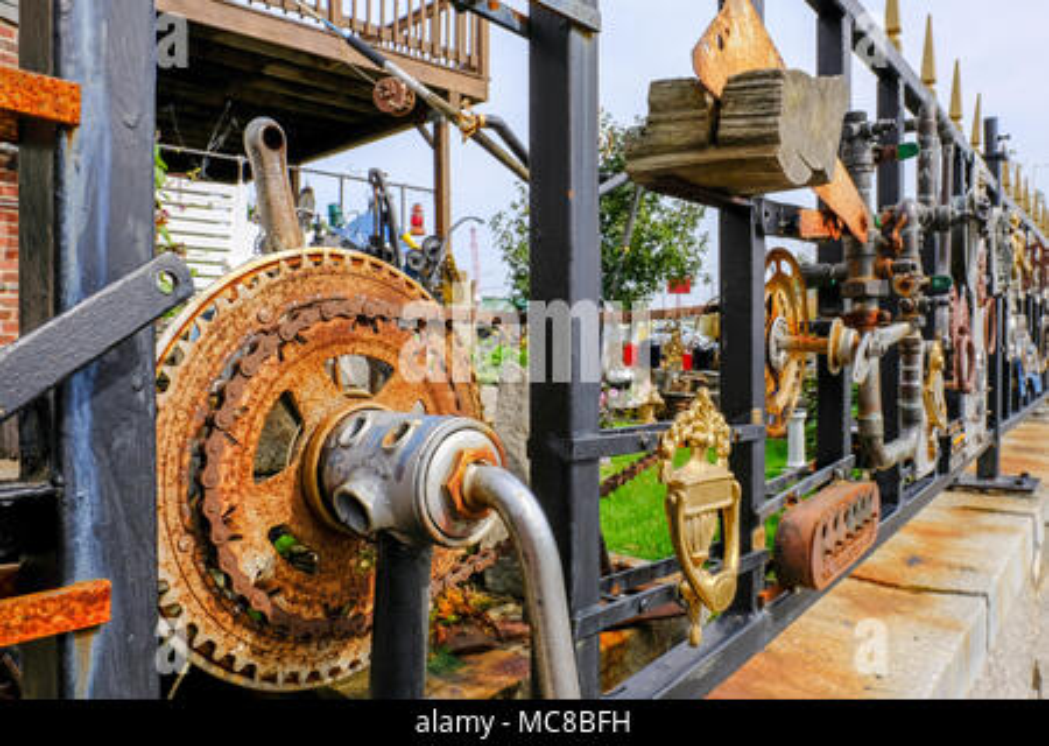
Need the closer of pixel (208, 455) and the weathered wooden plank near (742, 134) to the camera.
Pixel (208, 455)

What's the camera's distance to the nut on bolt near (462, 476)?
About 0.547 m

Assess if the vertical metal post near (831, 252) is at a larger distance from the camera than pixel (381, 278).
Yes

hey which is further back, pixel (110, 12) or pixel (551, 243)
Pixel (551, 243)

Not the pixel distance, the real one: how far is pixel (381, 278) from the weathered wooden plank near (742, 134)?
About 0.255 m

